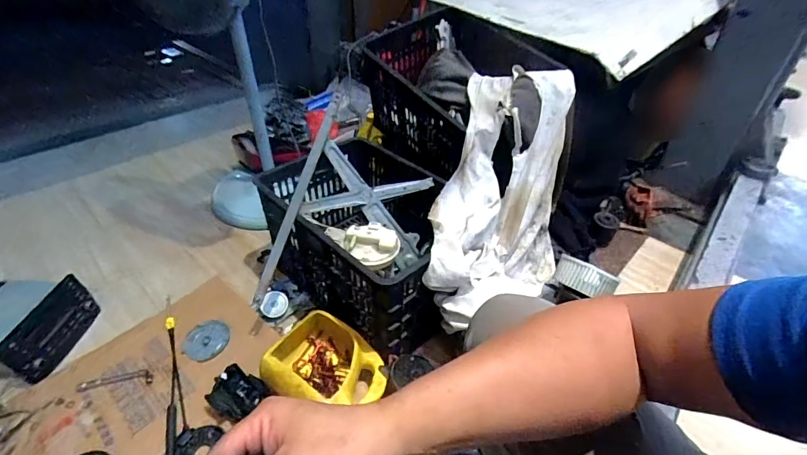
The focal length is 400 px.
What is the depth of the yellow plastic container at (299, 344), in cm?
81.6
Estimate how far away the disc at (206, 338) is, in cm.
91.7
